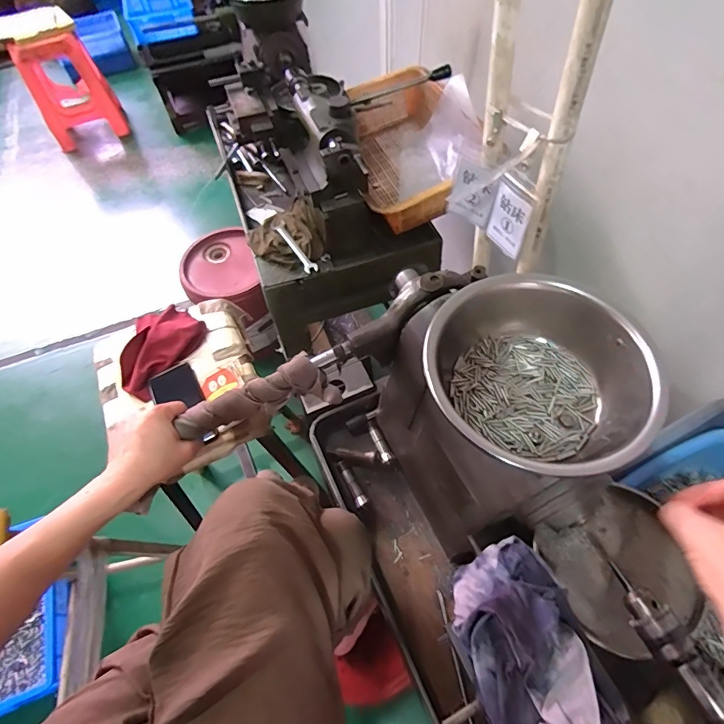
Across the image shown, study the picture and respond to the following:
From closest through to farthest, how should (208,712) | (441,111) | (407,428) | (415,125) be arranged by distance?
(208,712)
(407,428)
(441,111)
(415,125)

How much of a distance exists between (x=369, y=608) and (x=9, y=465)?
1442 millimetres

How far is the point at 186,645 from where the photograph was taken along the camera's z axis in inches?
14.17

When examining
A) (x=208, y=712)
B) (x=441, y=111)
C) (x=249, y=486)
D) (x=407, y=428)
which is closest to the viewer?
(x=208, y=712)

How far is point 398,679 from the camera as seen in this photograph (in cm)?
76.0

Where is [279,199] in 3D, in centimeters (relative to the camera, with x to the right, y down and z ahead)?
(-19.5, -38.6, 104.1)

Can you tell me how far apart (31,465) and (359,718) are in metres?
1.347

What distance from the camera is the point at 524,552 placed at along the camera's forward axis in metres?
0.385

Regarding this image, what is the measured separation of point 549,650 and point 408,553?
0.913 ft

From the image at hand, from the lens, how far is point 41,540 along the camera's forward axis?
36.1cm

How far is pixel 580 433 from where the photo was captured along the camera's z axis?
1.224 ft

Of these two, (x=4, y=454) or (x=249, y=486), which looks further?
(x=4, y=454)

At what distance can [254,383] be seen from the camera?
480mm

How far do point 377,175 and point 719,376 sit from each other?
76.9 centimetres

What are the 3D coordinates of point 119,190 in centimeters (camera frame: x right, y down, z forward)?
(-129.4, -91.5, 234.8)

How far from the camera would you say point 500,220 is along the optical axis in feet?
1.911

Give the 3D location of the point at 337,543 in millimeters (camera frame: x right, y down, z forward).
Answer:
(-28, 203, 491)

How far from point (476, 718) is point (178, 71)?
2.858m

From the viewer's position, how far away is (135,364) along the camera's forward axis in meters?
0.750

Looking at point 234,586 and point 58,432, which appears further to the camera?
point 58,432

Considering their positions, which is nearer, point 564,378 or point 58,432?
point 564,378

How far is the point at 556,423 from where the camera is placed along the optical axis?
0.380 meters

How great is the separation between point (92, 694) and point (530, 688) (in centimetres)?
37.8
